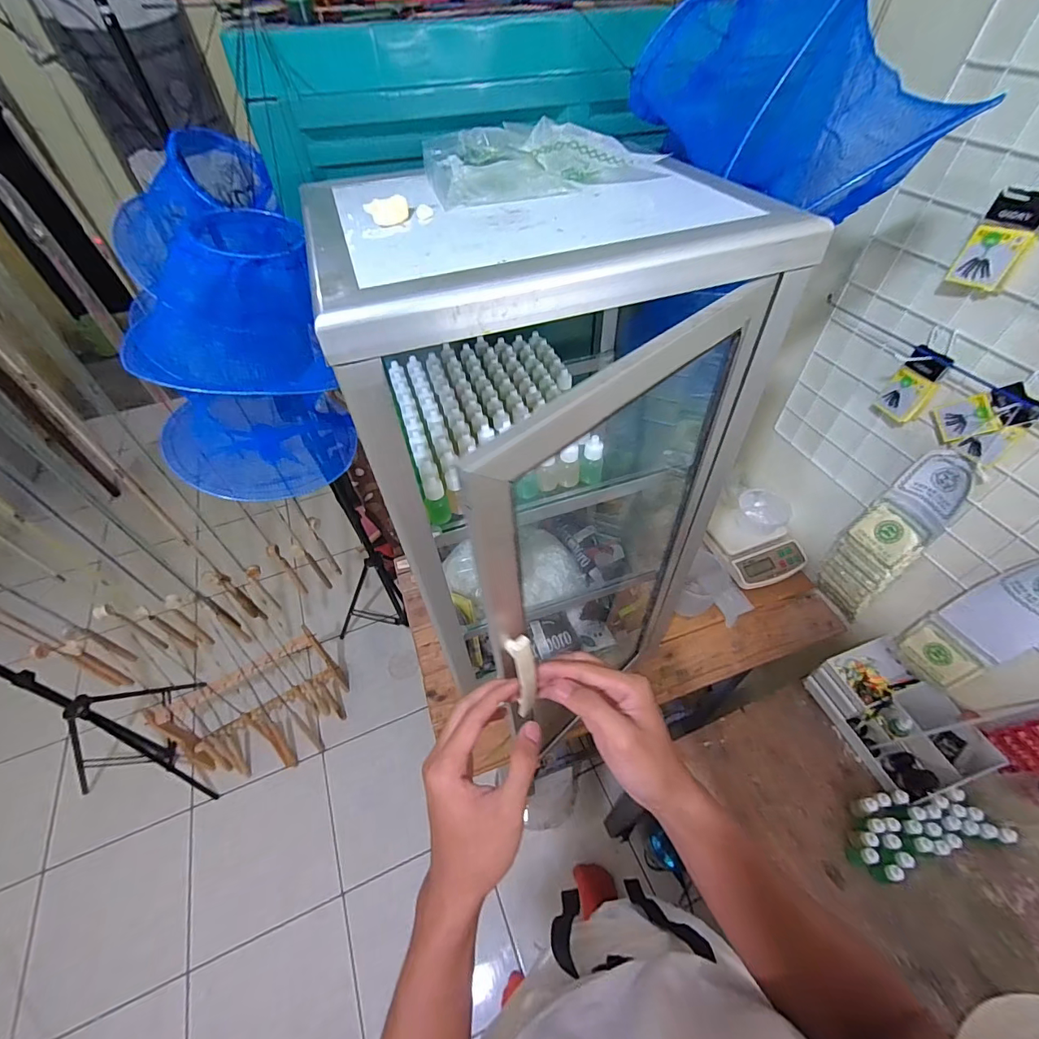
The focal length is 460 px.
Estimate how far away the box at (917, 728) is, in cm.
79.3
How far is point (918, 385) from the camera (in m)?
0.643
